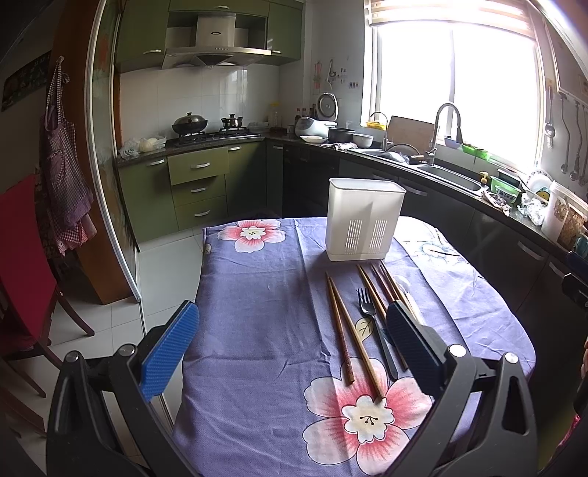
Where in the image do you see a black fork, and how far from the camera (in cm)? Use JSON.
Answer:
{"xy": [375, 327], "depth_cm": 31.3}

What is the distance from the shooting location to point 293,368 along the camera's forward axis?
0.259m

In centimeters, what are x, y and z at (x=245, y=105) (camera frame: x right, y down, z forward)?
(-49.7, -144.4, 207.7)

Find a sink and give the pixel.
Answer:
(448, 176)

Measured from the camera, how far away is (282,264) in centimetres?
44.7

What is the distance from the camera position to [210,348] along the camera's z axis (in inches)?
10.82

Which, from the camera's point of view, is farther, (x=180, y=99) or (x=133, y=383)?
(x=180, y=99)

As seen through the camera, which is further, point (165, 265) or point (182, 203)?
point (182, 203)

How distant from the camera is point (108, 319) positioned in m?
1.010

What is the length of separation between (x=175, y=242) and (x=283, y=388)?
6.099 ft

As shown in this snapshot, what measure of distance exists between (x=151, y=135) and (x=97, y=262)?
132.6 cm

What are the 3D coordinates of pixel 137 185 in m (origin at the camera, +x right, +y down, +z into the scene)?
(-1.165, -0.417, 1.380)

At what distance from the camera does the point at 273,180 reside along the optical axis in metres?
1.942

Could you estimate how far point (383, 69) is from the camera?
1368 millimetres

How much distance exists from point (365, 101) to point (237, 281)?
5.980 ft

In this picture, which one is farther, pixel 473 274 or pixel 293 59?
pixel 293 59

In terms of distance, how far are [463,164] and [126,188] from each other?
234.4 centimetres

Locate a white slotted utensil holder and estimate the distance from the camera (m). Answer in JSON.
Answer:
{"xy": [364, 219], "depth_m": 0.406}

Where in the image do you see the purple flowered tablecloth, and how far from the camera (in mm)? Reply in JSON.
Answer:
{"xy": [265, 330], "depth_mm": 310}

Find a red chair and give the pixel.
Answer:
(22, 264)

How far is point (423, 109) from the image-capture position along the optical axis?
49.66 inches

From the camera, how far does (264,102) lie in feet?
7.157
